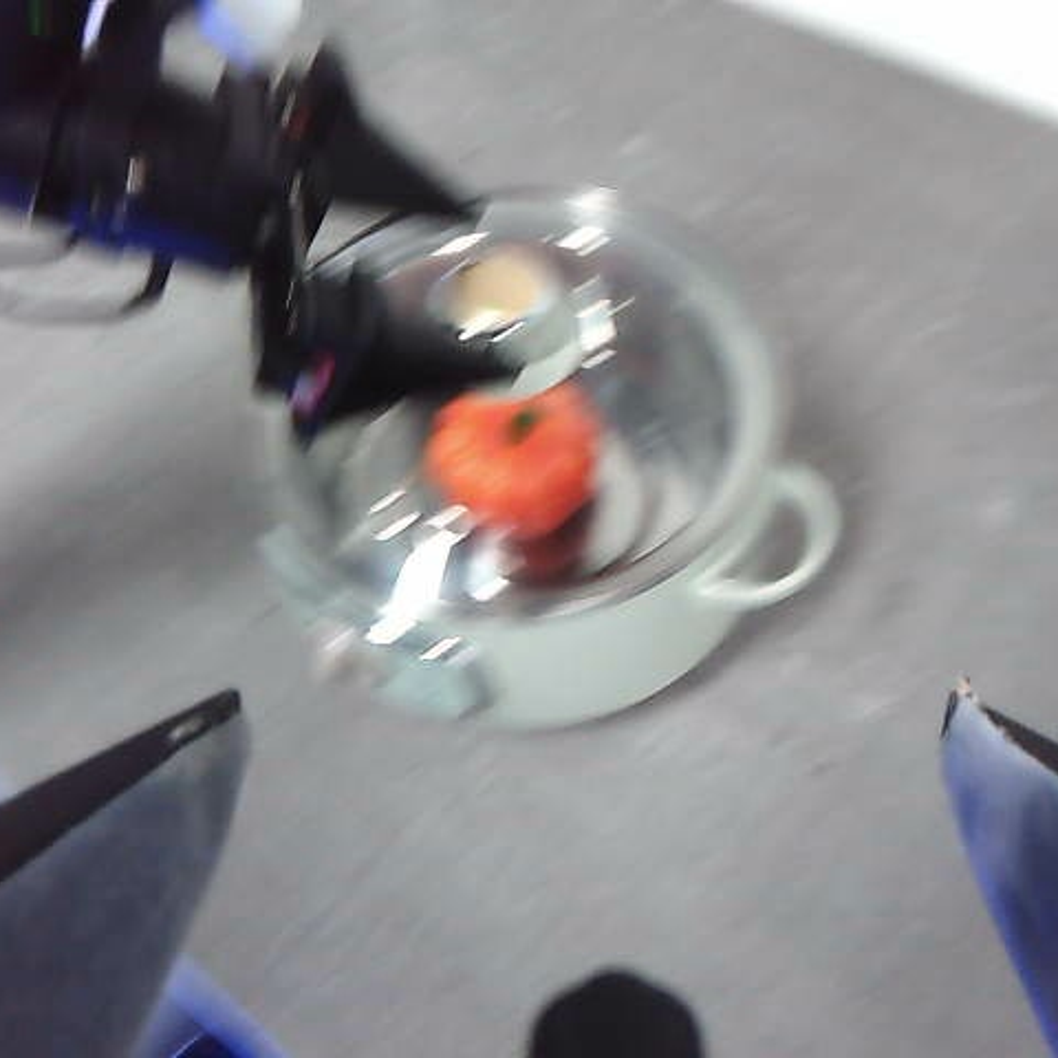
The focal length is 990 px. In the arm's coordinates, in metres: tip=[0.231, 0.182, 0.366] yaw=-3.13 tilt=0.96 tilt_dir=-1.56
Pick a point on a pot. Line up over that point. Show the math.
Pot: pixel (605, 598)
Spot straight below the gripper: (586, 1047)
Error right in the image ≈ 0.004 m
Error up in the image ≈ 0.137 m
Image right, in the arm's axes = (cos(yaw), sin(yaw)) = (cos(-3.13), sin(-3.13)) = (-1.000, -0.012)
Image up, in the arm's axes = (-sin(yaw), cos(yaw)) = (0.012, -1.000)
Move = error right × image right + error up × image up = 0.004 × (-1.000, -0.012) + 0.137 × (0.012, -1.000) = (-0.002, -0.137) m
New position = tip + move = (0.231, 0.182) + (-0.002, -0.137) = (0.229, 0.045) m
Distance to move = √((-0.002)² + (-0.137)²) = 0.137 m
Already lined up (within 0.02 m)? 0.137 ≥ 0.02, so no
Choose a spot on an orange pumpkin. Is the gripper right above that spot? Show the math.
Orange pumpkin: pixel (512, 461)
Spot straight below the gripper: (586, 1047)
Error right in the image ≈ -0.039 m
Error up in the image ≈ 0.226 m
Image right, in the arm's axes = (cos(yaw), sin(yaw)) = (cos(-3.13), sin(-3.13)) = (-1.000, -0.012)
Image up, in the arm's axes = (-sin(yaw), cos(yaw)) = (0.012, -1.000)
Move = error right × image right + error up × image up = -0.039 × (-1.000, -0.012) + 0.226 × (0.012, -1.000) = (0.042, -0.226) m
New position = tip + move = (0.231, 0.182) + (0.042, -0.226) = (0.273, -0.044) m
Distance to move = √(0.042² + (-0.226)²) = 0.230 m
Lined up (within 0.02 m)? 0.230 ≥ 0.02, so no
